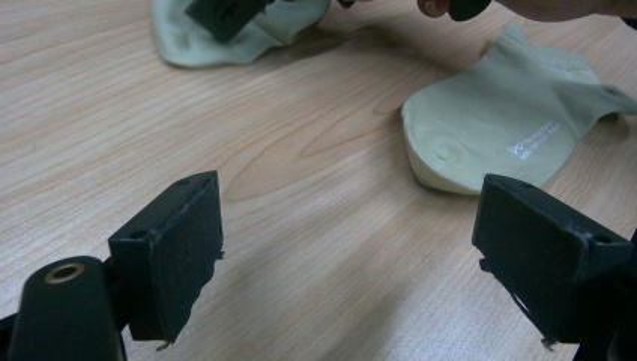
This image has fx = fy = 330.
The distance from the camera to the spot at [352, 182] comes out to 14.3cm.
The distance from the camera to the spot at [543, 307] comes out to 7.1cm.
The distance from the camera to the spot at [108, 50] comes out to 16.2cm.
The distance from the camera to the spot at [340, 175] comes out to 14.4cm.
The distance from the camera to the spot at [166, 295] comes out to 6.5cm.
The distance from the camera to the spot at [187, 184] comes out to 8.6cm.
Taking depth into account, the spot at [187, 184] and the spot at [543, 307] are 9.0cm apart.
The z-distance from the camera to the spot at [187, 223] is 7.4cm.
